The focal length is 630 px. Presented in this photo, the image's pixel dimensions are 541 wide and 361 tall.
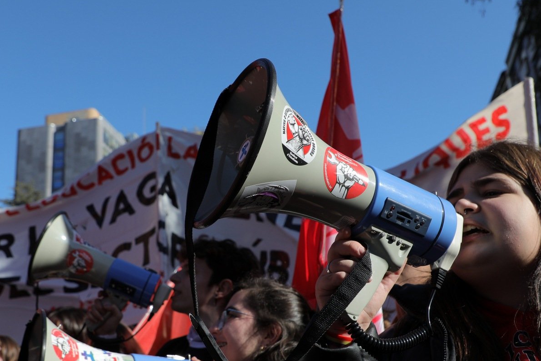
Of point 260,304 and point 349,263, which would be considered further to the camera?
point 260,304

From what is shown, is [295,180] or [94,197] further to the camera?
[94,197]

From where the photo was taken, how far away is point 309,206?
46.8 inches

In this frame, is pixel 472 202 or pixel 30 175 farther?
pixel 30 175

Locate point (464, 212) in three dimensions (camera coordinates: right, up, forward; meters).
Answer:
(0.40, -0.07, 1.35)

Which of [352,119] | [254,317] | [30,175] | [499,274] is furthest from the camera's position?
[30,175]

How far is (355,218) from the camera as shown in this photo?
47.0 inches

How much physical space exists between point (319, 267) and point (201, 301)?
2.30 ft

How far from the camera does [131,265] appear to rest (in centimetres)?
309

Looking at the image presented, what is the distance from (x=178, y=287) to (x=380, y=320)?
930mm

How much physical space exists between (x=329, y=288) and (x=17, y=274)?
4.30m

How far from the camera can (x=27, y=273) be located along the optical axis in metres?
4.82

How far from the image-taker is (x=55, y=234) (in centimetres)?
308

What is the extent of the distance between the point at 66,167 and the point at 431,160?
68.1m

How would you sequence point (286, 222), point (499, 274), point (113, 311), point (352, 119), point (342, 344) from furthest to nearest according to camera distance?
point (286, 222) > point (352, 119) > point (113, 311) > point (499, 274) > point (342, 344)

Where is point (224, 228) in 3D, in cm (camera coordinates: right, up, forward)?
(-34, -35, 458)

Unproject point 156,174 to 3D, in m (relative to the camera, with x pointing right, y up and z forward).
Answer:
(-0.84, 0.04, 4.59)

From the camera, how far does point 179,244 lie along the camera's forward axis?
14.4ft

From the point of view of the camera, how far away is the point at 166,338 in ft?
12.6

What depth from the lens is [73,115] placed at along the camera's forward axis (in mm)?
77374

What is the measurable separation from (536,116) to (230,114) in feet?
10.7

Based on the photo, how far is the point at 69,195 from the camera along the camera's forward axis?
15.9 ft

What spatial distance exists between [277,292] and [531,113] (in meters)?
2.55
